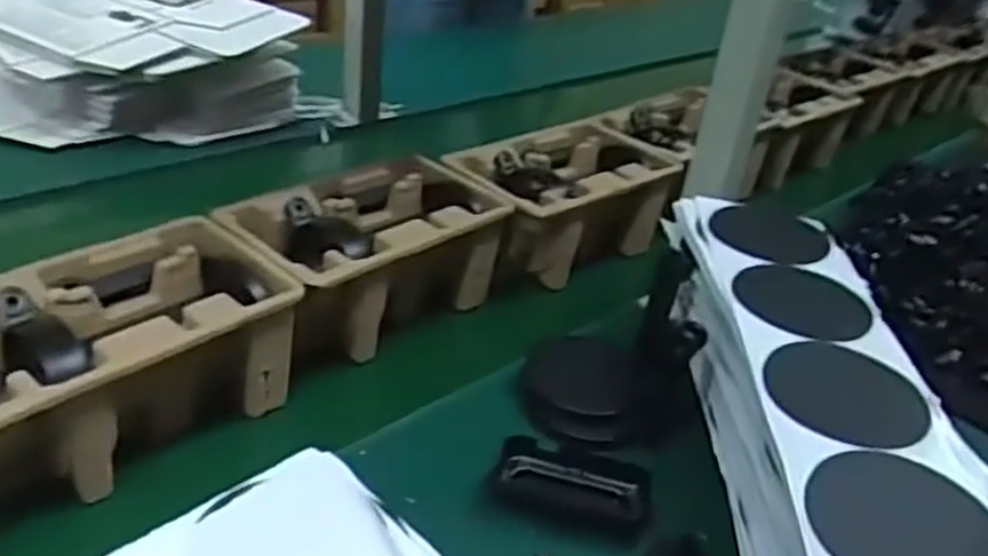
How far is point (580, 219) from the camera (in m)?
0.801
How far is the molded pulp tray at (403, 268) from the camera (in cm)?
72.0
